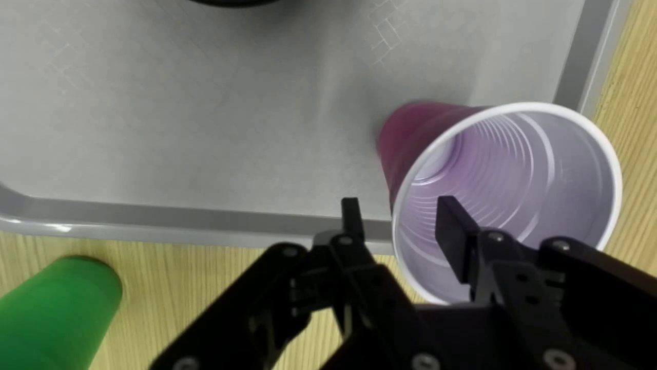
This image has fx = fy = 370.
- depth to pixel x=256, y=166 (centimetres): 25.6
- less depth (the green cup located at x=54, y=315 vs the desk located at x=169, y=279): green cup
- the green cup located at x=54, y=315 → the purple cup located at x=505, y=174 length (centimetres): 27.0
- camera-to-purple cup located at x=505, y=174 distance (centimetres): 21.3
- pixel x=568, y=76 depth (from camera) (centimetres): 24.6
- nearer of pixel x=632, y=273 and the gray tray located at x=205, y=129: pixel x=632, y=273
